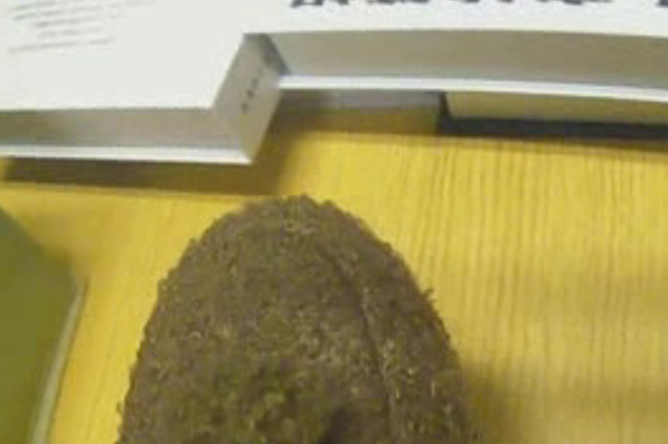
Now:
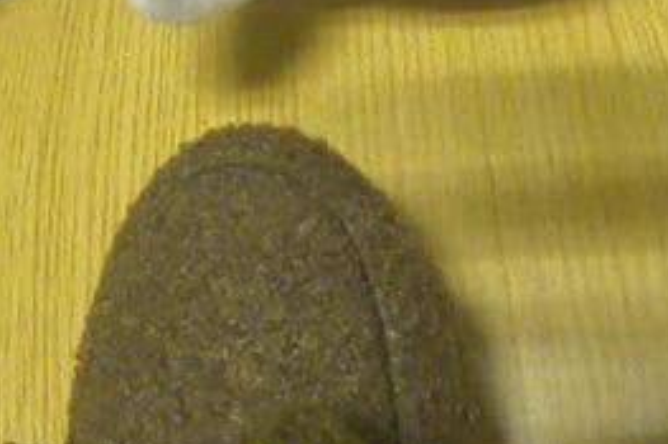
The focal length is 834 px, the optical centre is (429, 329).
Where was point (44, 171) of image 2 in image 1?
out of view
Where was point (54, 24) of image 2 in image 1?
out of view
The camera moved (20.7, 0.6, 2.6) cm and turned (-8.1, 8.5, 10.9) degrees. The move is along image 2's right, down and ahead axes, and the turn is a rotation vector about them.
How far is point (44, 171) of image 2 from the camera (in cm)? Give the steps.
In image 1: out of view, so can't triangulate
Estimated depth ~ 23.1 cm
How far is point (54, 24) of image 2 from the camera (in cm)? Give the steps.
In image 1: out of view, so can't triangulate
Estimated depth ~ 24.4 cm
